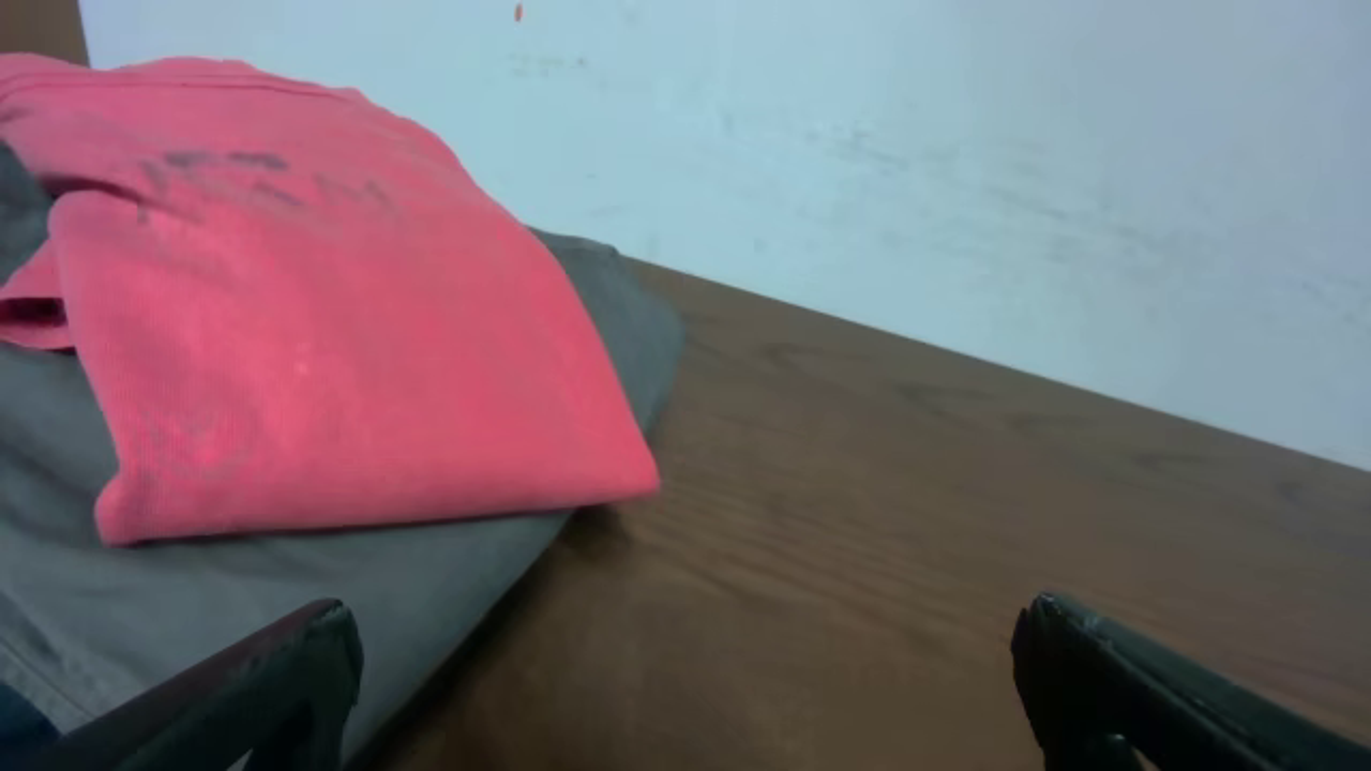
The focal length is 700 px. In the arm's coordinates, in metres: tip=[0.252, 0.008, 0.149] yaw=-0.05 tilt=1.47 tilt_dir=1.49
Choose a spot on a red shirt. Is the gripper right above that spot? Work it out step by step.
Red shirt: at (324, 324)
Where the gripper would land: below the image
Gap right in the image ~ -0.098 m
Gap up in the image ~ 0.118 m
Image right, in the arm's axes = (cos(yaw), sin(yaw)) = (cos(-0.05), sin(-0.05)) = (0.999, -0.050)
Image up, in the arm's axes = (-sin(yaw), cos(yaw)) = (0.050, 0.999)
Move = gap right * image right + gap up * image up = -0.098 * (0.999, -0.050) + 0.118 * (0.050, 0.999) = (-0.092, 0.123) m
Goal = tip + move = (0.252, 0.008) + (-0.092, 0.123) = (0.160, 0.131) m
Length of the move = sqrt((-0.092)**2 + 0.123**2) = 0.154 m
Lined up (within 0.02 m)? 0.154 >= 0.02, so no
